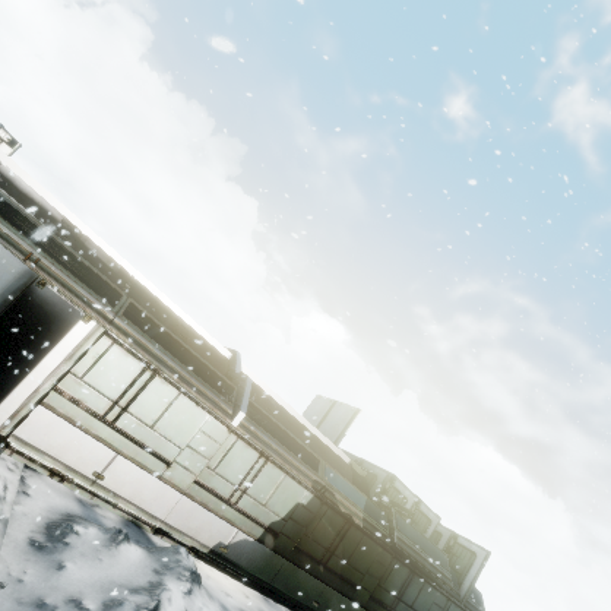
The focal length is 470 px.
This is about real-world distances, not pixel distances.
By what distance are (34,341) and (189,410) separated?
3.32m

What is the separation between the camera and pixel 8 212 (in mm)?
13590

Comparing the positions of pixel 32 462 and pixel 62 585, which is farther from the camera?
pixel 32 462

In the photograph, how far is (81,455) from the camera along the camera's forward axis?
941 centimetres

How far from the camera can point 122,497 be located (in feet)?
32.1

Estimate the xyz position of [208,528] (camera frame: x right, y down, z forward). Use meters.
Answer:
(-2.30, 5.37, 10.75)

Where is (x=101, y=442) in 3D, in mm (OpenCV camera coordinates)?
(-4170, 2877, 9599)

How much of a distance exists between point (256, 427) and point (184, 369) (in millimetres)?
2483

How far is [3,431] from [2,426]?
0.12 meters

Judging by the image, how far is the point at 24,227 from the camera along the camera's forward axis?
1380 cm

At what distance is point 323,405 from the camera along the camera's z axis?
22.1m

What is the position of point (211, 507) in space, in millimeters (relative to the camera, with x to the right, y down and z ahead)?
(-2225, 4875, 10783)

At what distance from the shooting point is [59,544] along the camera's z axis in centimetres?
708

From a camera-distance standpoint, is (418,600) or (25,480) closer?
(25,480)

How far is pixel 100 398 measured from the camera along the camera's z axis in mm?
9592

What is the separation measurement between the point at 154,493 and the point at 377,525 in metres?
7.59

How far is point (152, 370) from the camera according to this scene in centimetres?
1011

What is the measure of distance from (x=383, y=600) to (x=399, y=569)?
1.04 meters

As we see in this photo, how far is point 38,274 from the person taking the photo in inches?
368

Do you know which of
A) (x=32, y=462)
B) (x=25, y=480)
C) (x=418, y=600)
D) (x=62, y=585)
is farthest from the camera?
(x=418, y=600)

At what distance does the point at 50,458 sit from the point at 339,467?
30.7 ft

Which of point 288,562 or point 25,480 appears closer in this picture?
point 25,480

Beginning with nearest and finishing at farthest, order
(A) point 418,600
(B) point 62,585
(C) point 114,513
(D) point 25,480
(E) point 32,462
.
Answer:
(B) point 62,585, (D) point 25,480, (E) point 32,462, (C) point 114,513, (A) point 418,600
